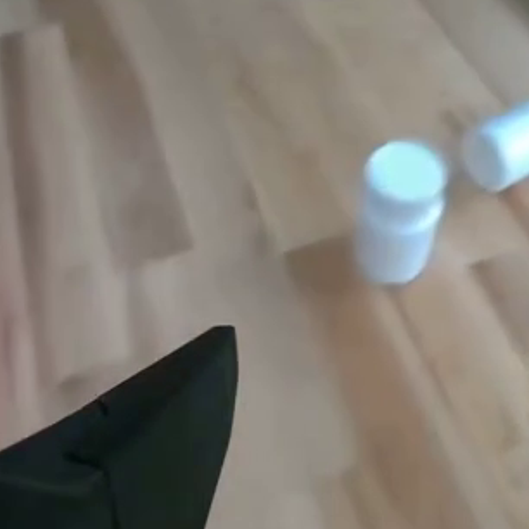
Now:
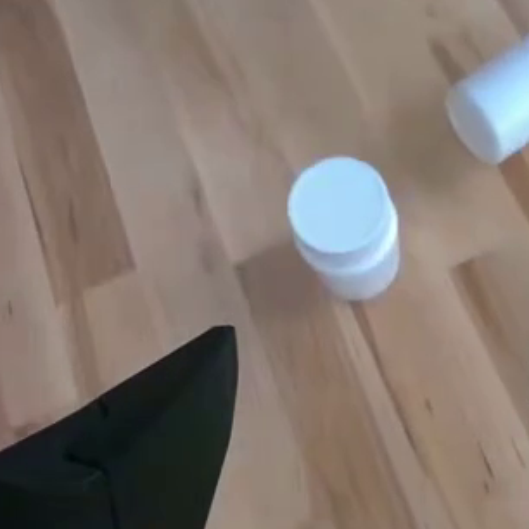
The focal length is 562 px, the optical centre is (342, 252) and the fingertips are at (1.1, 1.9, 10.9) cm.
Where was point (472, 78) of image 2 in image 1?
[484, 123]
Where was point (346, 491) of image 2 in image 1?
[387, 442]
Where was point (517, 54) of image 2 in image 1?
[516, 110]
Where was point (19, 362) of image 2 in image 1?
[72, 321]
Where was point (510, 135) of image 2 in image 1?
[512, 168]
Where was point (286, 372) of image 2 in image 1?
[329, 341]
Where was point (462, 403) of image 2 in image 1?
[485, 370]
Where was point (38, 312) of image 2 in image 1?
[95, 279]
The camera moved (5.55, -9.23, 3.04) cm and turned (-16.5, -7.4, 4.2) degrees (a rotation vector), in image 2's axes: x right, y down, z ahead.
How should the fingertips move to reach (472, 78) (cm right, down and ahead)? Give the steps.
In image 1: (484, 123)
Lens distortion: small
With the camera's turn undone = (484, 123) rotated by (16.5, 7.4, -4.2) degrees = (570, -91)
Shift in y = -91 - 78 = -169 px
Pixels from centre = -91 - 252 = -343 px
Depth = (focal length · move down - pixels from centre · move ahead) / shift = (562 · (-9.23) - (-343) · 3.04) / (-169) = (-5187.26 - (-1042.72)) / (-169) = -4144.54 / (-169) = 24.5 cm
Right of the camera = (x - centre x) · depth / focal length = (472 - 342) · 24.5 / 562 = 5.7 cm
Down from the camera = (y - centre y) · depth / focal length = (78 - 252) · 24.5 / 562 = -7.6 cm
Offset = (right, down, depth) - fingertips = (5.7, -7.6, 24.5) - (1.1, 1.9, 10.9) = (4.6, -9.5, 13.6) cm
Between the fingers? no
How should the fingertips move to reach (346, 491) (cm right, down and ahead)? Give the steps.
In image 1: (387, 442)
Lens distortion: small
With the camera's turn undone = (387, 442) rotated by (16.5, 7.4, -4.2) degrees = (465, 269)
Shift in y = 269 - 491 = -222 px
Pixels from centre = 269 - 252 = 17 px
Depth = (focal length · move down - pixels from centre · move ahead) / shift = (562 · (-9.23) - 17 · 3.04) / (-222) = (-5187.26 - 51.68) / (-222) = -5238.94 / (-222) = 23.6 cm
Right of the camera = (x - centre x) · depth / focal length = (346 - 342) · 23.6 / 562 = 0.2 cm
Down from the camera = (y - centre y) · depth / focal length = (491 - 252) · 23.6 / 562 = 10.0 cm
Offset = (right, down, depth) - fingertips = (0.2, 10.0, 23.6) - (1.1, 1.9, 10.9) = (-0.9, 8.1, 12.7) cm
Between the fingers? no
